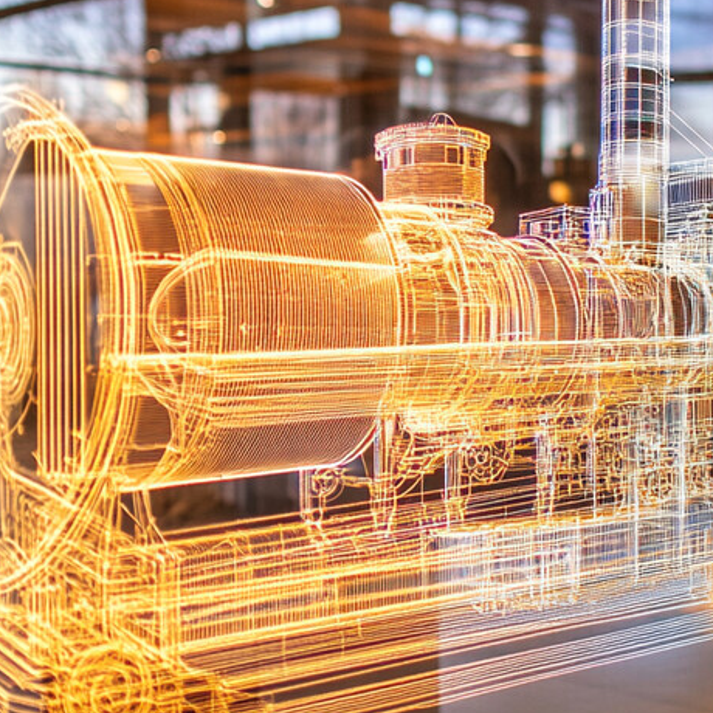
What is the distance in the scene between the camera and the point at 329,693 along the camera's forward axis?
221 centimetres

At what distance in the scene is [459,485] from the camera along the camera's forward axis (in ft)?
7.57

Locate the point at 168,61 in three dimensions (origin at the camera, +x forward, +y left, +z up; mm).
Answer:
(2051, 293, 461)

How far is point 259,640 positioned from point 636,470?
0.90 metres

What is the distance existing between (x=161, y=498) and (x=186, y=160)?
517mm

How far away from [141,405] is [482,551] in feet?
2.48

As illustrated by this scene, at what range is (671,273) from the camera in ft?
8.73

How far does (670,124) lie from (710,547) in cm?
90

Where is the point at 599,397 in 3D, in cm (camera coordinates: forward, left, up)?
(252, -47, -8)

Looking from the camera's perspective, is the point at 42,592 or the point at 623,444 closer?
the point at 42,592

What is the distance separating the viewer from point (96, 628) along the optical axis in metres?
1.96

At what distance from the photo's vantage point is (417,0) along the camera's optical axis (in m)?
2.34

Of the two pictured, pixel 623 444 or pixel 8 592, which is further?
pixel 623 444

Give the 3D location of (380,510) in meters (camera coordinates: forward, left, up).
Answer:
(2.22, -0.04, -0.26)

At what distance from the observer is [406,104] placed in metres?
2.29

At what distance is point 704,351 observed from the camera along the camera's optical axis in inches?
107

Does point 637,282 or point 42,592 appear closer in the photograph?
point 42,592

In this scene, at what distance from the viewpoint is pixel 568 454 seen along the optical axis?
248 centimetres

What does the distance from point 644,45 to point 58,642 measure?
5.25ft

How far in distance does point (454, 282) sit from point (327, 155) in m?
0.31

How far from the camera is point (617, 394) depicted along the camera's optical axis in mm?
2548
